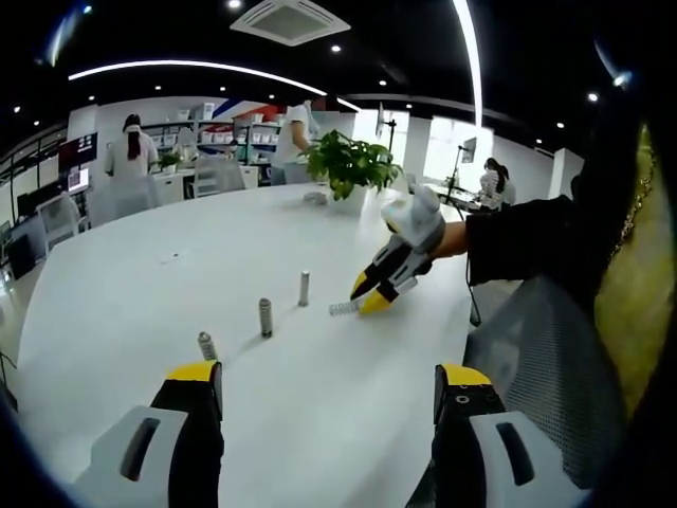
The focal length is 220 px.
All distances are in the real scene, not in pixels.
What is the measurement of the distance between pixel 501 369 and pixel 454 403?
0.761ft

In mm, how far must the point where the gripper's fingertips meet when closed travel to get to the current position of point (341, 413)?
126

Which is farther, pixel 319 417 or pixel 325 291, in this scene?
pixel 325 291

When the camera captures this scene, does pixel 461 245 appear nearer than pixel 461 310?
Yes

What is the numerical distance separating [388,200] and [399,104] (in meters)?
4.745

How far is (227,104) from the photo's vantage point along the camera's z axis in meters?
4.046

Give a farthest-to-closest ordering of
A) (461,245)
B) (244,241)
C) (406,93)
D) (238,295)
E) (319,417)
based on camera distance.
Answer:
(406,93) > (244,241) > (238,295) > (461,245) > (319,417)

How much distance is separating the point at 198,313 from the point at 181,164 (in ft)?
11.407

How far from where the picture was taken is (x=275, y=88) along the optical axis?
4292 mm

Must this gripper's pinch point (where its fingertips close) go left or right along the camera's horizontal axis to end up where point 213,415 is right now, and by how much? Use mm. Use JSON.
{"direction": "left", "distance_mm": 51}

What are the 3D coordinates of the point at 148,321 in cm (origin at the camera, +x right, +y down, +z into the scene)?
(-28.5, 8.8, 24.9)

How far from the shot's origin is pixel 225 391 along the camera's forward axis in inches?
7.70

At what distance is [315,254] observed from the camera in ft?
1.730

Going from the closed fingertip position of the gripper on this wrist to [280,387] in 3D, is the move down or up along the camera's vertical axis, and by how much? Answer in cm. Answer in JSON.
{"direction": "down", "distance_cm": 7.8}

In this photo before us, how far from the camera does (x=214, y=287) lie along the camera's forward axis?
0.357m

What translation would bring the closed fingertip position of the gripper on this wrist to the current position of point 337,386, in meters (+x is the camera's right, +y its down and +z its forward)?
(0.001, 0.080, 0.112)

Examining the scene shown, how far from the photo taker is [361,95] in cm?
409.4

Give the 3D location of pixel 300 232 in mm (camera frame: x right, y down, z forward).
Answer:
(-95, -93, 646)

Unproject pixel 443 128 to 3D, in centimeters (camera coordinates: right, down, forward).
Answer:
(257.1, -316.3, 406.7)

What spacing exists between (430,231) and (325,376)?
0.225m

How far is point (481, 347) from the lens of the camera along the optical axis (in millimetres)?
272

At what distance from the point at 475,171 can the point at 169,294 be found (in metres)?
4.809

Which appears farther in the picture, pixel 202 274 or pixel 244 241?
pixel 244 241

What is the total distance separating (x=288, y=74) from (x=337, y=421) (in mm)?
5221

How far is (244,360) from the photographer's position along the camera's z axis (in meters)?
0.240

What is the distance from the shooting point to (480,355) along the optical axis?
0.862 feet

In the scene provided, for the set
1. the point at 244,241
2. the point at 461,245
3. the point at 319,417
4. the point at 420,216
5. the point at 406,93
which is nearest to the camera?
the point at 319,417
